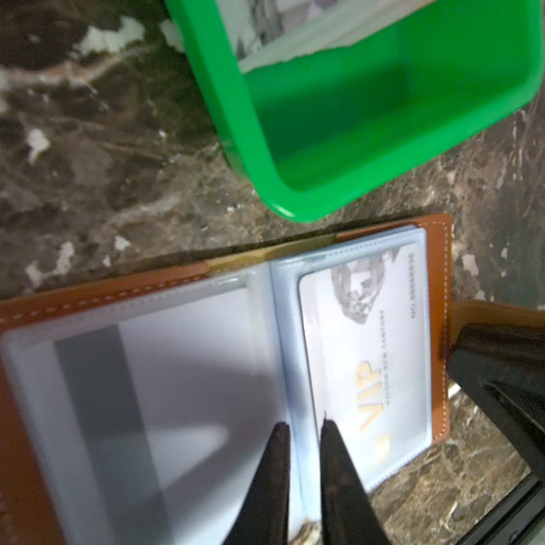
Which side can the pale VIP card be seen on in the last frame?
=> Right.
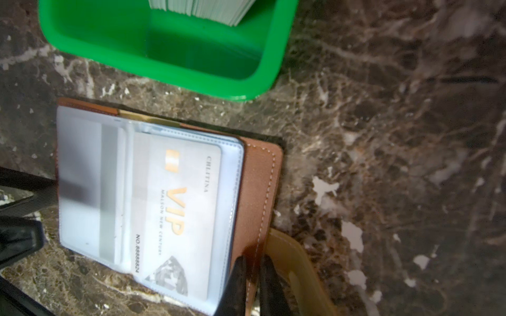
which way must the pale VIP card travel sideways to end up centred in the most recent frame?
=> Right.
